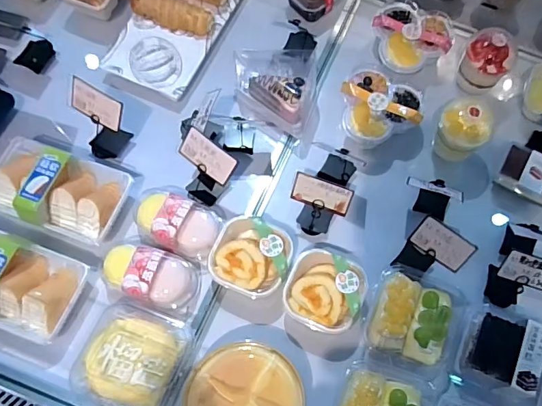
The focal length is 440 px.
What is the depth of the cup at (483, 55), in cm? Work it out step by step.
Opposite edges: (484, 29), (483, 92)
True size: about 10.9 cm
Size in pixels = sqrt((484 - 483)^2 + (92 - 29)^2) = 63 px
Distance = focal length * true size / size in pixels = 440 * 10.9 / 63 = 76.1 cm
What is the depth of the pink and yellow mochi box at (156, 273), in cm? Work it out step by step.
Opposite edges: (104, 257), (197, 294)
True size: about 14.9 cm
Size in pixels = sqrt((197 - 104)^2 + (294 - 257)^2) = 100 px
Distance = focal length * true size / size in pixels = 440 * 14.9 / 100 = 65.6 cm
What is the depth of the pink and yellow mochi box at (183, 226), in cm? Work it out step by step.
Opposite edges: (137, 207), (216, 238)
True size: about 13.5 cm
Size in pixels = sqrt((216 - 137)^2 + (238 - 207)^2) = 85 px
Distance = focal length * true size / size in pixels = 440 * 13.5 / 85 = 69.9 cm
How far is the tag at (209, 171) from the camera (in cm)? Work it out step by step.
Opposite edges: (179, 146), (228, 184)
True size: about 9.7 cm
Size in pixels = sqrt((228 - 179)^2 + (184 - 146)^2) = 62 px
Distance = focal length * true size / size in pixels = 440 * 9.7 / 62 = 68.8 cm
